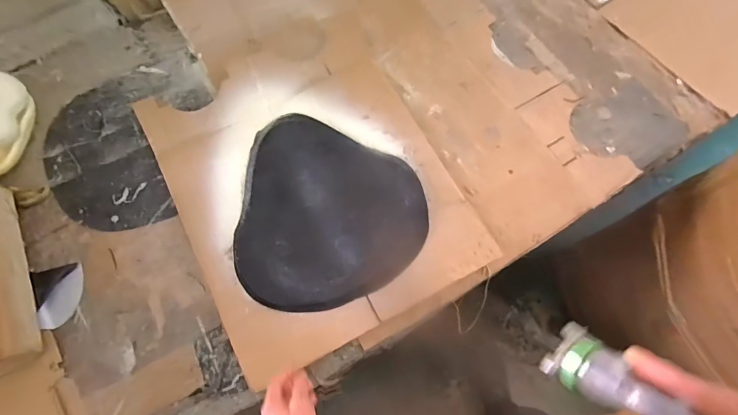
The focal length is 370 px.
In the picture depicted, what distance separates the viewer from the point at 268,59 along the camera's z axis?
0.797m

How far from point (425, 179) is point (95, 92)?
73.0 centimetres

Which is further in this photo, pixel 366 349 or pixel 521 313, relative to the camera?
pixel 521 313

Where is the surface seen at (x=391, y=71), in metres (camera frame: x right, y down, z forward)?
(0.048, -0.284, 0.778)

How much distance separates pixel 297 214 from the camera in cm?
68.9

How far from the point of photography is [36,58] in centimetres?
83.5

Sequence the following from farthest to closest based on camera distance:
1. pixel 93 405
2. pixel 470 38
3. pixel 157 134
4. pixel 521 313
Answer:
pixel 521 313 → pixel 470 38 → pixel 157 134 → pixel 93 405

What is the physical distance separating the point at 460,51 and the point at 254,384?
2.494 feet

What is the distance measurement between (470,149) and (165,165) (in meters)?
0.591

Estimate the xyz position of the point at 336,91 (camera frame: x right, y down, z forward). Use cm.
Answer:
(-6.8, -24.0, 77.3)

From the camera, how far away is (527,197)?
696 millimetres

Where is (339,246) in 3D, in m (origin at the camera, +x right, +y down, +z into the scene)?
(-0.052, 0.069, 0.663)

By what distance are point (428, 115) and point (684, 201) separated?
1.957 feet

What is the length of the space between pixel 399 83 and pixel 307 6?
1.008ft

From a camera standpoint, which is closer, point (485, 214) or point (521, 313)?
point (485, 214)

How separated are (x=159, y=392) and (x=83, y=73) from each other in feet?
2.268

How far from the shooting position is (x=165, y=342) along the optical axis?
0.648 m

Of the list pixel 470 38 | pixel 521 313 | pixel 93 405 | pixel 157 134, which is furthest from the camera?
pixel 521 313

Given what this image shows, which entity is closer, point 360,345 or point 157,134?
point 360,345

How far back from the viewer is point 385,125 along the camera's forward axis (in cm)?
73.0

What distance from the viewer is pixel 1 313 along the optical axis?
57.8 cm

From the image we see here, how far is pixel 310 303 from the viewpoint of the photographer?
63.6 centimetres

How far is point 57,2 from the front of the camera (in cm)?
80.4
